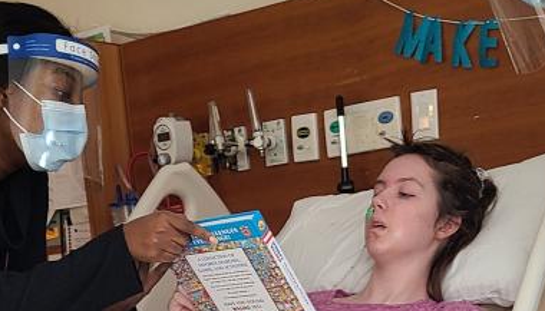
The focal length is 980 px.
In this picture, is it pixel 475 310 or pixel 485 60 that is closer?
pixel 475 310

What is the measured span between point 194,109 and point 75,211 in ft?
1.76

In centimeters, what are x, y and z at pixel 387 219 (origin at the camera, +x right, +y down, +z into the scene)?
(27, 15, 231)

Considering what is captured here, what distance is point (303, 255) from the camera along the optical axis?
8.43 ft

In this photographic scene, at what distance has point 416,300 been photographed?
89.3 inches

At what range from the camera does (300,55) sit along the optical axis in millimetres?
2940

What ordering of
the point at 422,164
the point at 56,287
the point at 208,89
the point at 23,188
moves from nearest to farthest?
1. the point at 56,287
2. the point at 23,188
3. the point at 422,164
4. the point at 208,89

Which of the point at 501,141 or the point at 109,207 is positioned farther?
the point at 109,207

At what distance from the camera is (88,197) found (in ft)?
10.6

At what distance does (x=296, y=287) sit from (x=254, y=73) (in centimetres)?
151

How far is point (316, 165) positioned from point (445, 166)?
24.2 inches

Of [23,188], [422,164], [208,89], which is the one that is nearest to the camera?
[23,188]

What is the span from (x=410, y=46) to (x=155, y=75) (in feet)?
3.17

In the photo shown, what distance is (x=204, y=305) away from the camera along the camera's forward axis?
1909 mm

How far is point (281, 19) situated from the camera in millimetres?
2976

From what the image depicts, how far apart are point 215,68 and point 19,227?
125 cm

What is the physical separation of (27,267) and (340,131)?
3.52ft

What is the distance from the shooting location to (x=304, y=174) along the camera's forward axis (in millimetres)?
2945

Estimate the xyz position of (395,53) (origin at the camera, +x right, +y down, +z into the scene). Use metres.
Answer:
(0.34, -0.29, 2.74)

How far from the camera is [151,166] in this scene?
10.8 ft

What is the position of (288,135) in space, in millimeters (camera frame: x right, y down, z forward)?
(50, -61, 2975)

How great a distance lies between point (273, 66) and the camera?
3.00 m
